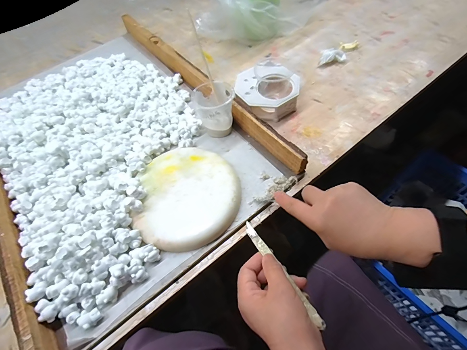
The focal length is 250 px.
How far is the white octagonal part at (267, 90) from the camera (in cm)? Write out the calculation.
Edge pixels: (233, 88), (300, 88)
True span across the line of sight ≈ 12.5 cm
Apparent span = 300 − 233 = 67 px
Depth = focal length × true span ÷ apparent span = 250 × 12.5 ÷ 67 = 46.6 cm
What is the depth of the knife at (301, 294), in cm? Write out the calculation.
Edge pixels: (246, 224), (325, 329)
True span across the line of sight ≈ 16.0 cm
Apparent span = √((325 − 246)² + (329 − 224)²) = 131 px
Depth = focal length × true span ÷ apparent span = 250 × 16.0 ÷ 131 = 30.5 cm
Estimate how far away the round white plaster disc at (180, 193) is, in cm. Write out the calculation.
Edge pixels: (132, 214), (237, 213)
True span across the line of sight ≈ 15.3 cm
Apparent span = √((237 − 132)² + (214 − 213)²) = 105 px
Depth = focal length × true span ÷ apparent span = 250 × 15.3 ÷ 105 = 36.4 cm
